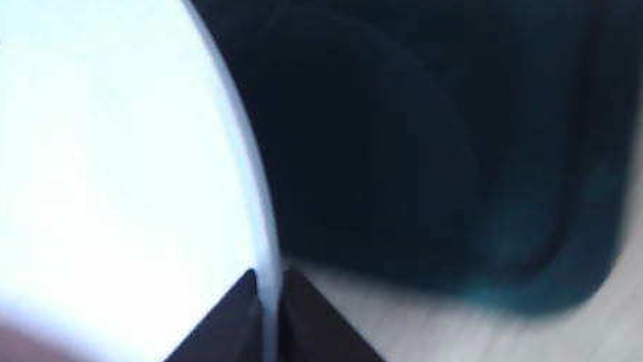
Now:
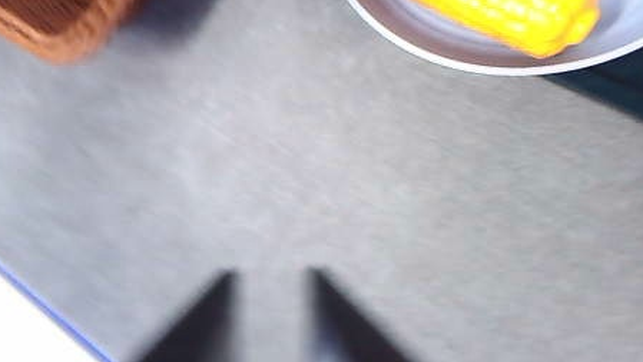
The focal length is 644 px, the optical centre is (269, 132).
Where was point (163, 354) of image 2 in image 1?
on the gripper
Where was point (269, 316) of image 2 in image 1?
out of view
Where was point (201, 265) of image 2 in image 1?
out of view
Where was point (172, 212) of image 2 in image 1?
out of view
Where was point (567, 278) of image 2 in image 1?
out of view
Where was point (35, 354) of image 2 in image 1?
out of view
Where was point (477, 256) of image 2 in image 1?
out of view
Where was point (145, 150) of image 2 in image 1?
out of view
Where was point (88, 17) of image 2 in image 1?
out of view
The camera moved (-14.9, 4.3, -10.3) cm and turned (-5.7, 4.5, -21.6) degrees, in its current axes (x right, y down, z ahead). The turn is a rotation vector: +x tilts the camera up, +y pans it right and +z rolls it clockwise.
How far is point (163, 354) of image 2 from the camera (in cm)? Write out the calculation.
In image 1: it moves with the camera, so can't triangulate
Estimated depth ≈ 8.7 cm
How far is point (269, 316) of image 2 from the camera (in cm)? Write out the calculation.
In image 1: out of view, so can't triangulate
Estimated depth ≈ 34.4 cm
